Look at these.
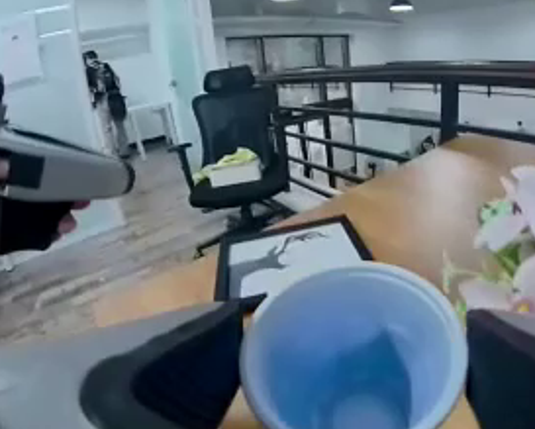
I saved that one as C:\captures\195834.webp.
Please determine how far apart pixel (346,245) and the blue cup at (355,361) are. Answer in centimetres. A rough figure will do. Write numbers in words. Thirty-one centimetres
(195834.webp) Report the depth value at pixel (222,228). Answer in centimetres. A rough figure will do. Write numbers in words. Two hundred twenty-four centimetres
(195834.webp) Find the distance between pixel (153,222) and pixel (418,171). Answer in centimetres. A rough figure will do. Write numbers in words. Two hundred thirty-five centimetres
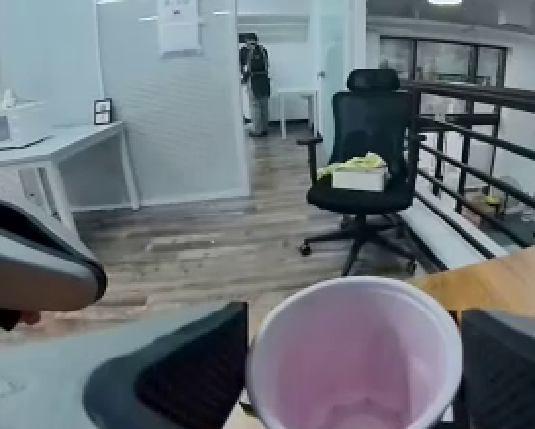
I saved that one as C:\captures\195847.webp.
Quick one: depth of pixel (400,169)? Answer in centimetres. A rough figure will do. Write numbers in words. One hundred sixty-one centimetres
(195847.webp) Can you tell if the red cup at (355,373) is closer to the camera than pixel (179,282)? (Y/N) Y
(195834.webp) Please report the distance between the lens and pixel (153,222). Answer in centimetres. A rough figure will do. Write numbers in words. Two hundred fifty-five centimetres
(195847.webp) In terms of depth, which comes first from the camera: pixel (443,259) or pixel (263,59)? Pixel (443,259)
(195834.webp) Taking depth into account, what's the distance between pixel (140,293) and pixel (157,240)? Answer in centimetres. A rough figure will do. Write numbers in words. One hundred ninety-five centimetres
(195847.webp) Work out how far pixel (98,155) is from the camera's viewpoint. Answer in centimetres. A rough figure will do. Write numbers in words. Two hundred fifty centimetres
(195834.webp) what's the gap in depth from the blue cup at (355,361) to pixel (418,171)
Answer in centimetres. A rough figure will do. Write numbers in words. Forty-eight centimetres
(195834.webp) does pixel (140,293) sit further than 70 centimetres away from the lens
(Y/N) N
